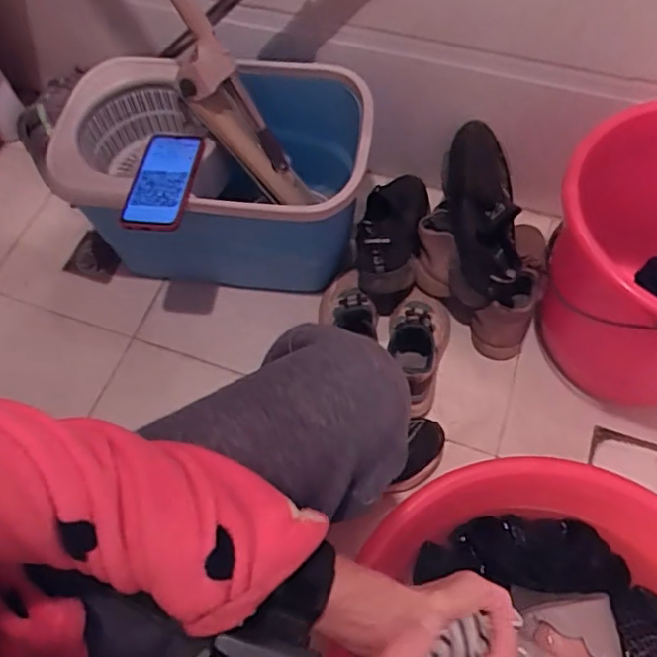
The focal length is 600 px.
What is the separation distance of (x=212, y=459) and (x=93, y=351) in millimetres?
703

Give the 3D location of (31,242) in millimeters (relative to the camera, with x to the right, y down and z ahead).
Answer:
(-558, -161, 1130)

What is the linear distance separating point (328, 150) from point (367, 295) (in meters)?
0.276

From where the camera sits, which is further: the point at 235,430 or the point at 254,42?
the point at 254,42

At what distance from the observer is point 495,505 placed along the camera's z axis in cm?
77.6

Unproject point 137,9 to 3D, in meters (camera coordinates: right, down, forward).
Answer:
(-0.319, -0.531, 1.002)

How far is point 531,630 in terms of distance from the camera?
2.372 ft

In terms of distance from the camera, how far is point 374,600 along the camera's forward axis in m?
0.401

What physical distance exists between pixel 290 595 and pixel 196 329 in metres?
0.694

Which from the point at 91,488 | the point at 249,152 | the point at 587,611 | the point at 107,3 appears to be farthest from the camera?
the point at 107,3

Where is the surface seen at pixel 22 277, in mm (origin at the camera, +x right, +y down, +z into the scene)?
(-552, -92, 1085)

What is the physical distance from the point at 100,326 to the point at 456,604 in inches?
31.76

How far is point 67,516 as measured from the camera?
330 mm

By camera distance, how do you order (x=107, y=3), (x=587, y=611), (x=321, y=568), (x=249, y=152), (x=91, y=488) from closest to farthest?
(x=91, y=488), (x=321, y=568), (x=587, y=611), (x=249, y=152), (x=107, y=3)

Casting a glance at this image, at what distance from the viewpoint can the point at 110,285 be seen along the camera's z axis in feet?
3.488

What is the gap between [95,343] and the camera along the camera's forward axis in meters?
1.028

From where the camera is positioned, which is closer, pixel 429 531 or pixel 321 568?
pixel 321 568

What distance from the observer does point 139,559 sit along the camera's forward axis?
0.361 m

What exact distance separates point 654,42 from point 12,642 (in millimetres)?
985

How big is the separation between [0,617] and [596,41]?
951 mm

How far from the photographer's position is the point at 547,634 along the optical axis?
28.20 inches

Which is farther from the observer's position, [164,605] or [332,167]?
[332,167]

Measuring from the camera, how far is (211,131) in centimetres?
86.8
